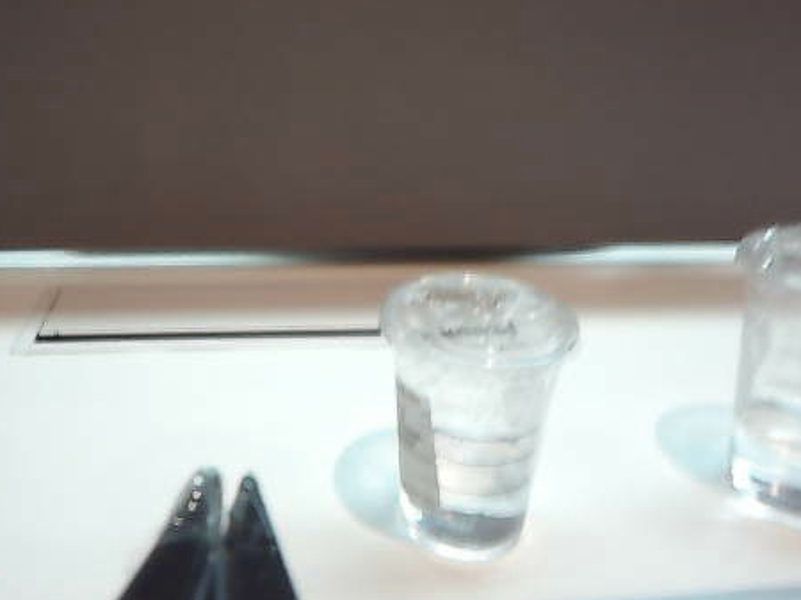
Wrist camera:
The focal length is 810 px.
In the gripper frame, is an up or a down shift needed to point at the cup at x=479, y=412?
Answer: down
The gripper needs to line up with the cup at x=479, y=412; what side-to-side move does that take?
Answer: 89 millimeters to the right
